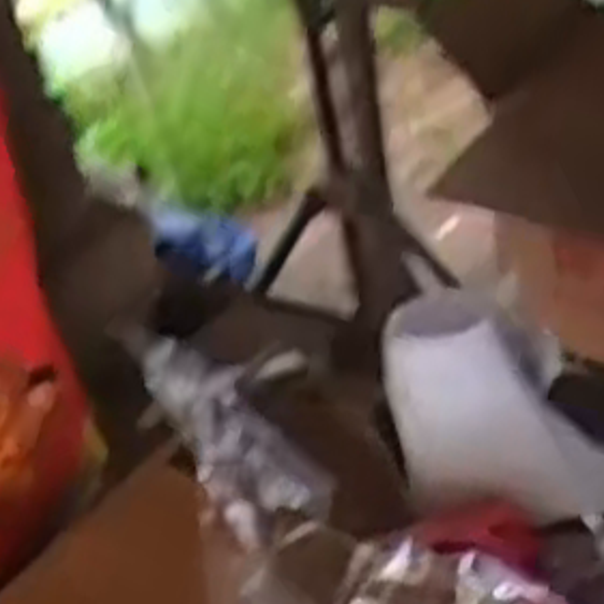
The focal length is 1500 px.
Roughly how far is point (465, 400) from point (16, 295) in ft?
0.96

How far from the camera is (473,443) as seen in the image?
3.253 ft

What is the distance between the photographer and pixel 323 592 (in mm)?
875

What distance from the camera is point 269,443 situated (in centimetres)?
90.7

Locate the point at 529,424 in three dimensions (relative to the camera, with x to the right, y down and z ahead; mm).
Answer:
(148, 79, 973)

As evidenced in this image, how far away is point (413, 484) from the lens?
1.02 m

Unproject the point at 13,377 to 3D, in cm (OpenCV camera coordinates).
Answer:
(-18.0, 4.7, 93.8)

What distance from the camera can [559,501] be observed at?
1.01 metres

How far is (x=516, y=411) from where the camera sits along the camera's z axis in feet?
3.19

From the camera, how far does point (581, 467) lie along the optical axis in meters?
1.00

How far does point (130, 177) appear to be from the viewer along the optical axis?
2.77 meters

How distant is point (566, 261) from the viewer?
213.8 centimetres

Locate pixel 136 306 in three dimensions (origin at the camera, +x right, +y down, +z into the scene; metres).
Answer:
(-0.134, 0.004, 1.225)
